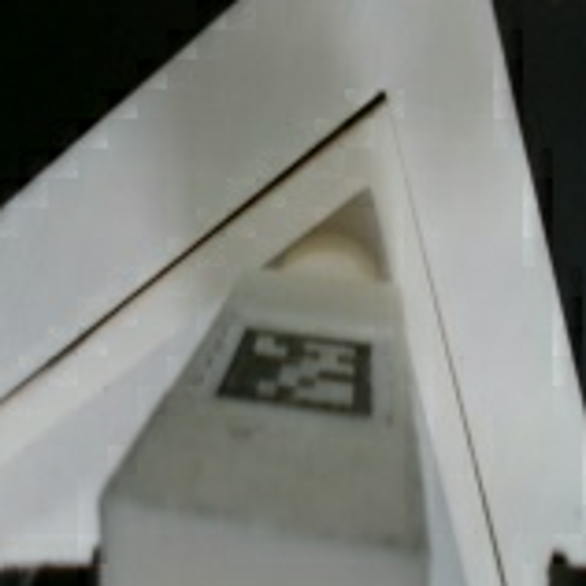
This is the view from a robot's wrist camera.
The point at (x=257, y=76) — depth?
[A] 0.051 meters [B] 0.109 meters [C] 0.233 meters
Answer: B
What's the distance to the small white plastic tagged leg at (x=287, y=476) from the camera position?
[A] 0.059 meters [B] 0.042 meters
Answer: A
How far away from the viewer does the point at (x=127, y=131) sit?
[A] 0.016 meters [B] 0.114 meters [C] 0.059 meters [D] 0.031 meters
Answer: B
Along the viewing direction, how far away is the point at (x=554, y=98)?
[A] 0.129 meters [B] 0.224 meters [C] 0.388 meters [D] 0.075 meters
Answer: A
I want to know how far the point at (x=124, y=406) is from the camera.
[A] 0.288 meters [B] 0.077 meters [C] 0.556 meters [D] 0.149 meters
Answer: D
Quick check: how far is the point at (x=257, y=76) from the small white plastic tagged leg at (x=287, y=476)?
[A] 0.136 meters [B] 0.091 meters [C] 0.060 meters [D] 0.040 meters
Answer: C
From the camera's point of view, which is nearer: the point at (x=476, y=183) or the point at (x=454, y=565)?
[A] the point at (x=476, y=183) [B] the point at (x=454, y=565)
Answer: A
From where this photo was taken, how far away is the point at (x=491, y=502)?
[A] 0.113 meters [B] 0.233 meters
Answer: A
